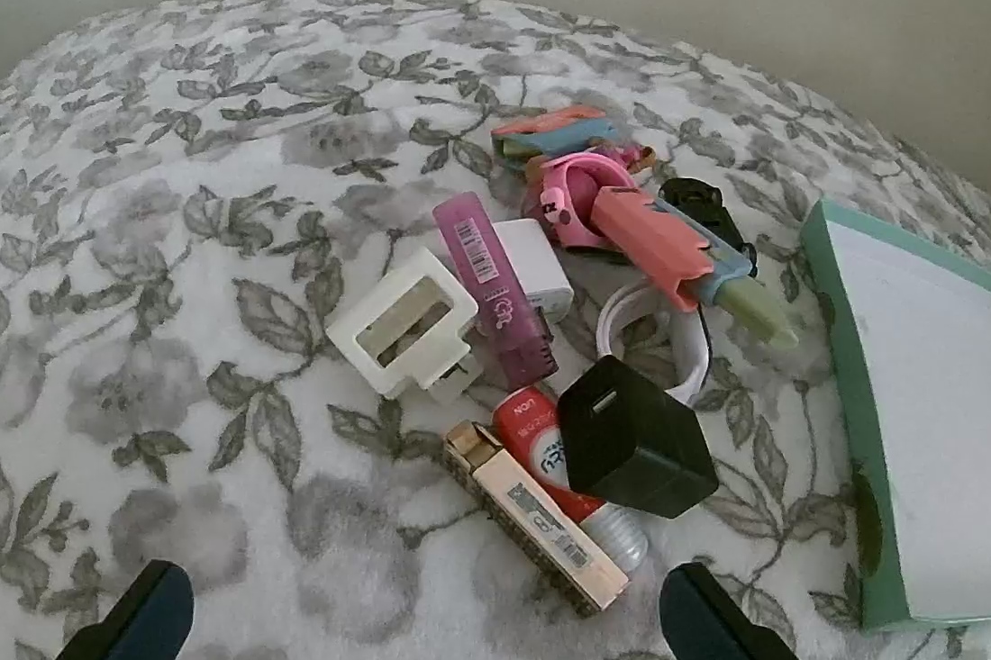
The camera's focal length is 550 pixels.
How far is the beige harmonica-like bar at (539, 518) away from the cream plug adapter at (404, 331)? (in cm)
Roughly 9 cm in a straight line.
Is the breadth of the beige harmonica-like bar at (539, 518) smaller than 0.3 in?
no
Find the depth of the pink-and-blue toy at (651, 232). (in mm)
Estimated at 204 mm.
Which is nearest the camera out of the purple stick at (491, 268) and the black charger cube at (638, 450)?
The black charger cube is in front.
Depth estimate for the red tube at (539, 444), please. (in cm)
20 cm, roughly.
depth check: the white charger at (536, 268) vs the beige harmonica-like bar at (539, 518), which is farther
That's the white charger.
